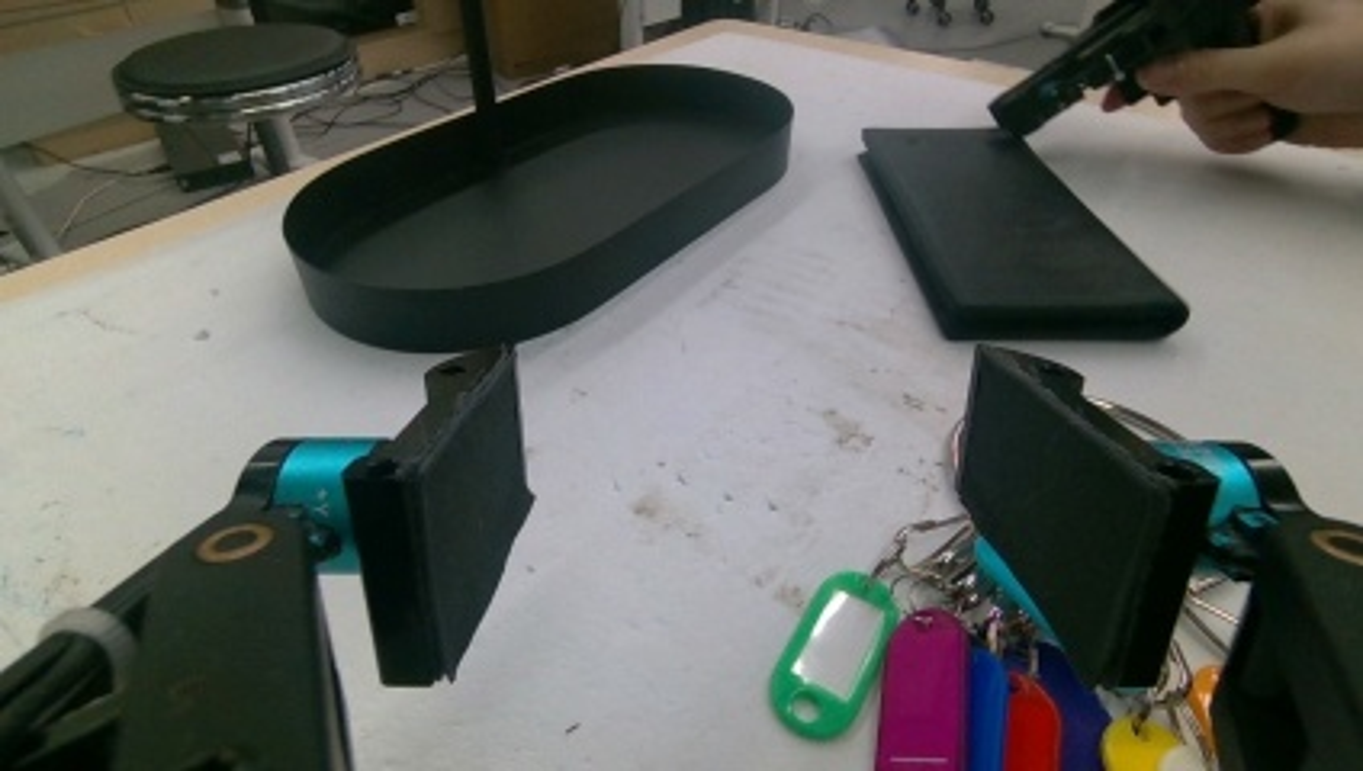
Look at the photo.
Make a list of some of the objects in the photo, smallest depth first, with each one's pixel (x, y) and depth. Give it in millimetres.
1. colorful key tag: [988, 679]; 157 mm
2. colorful key tag: [1084, 717]; 158 mm
3. colorful key tag: [927, 666]; 164 mm
4. colorful key tag: [1203, 682]; 169 mm
5. colorful key tag: [818, 685]; 171 mm
6. black wallet: [998, 245]; 313 mm
7. black oval tray: [519, 220]; 361 mm
8. black round stool: [261, 75]; 937 mm

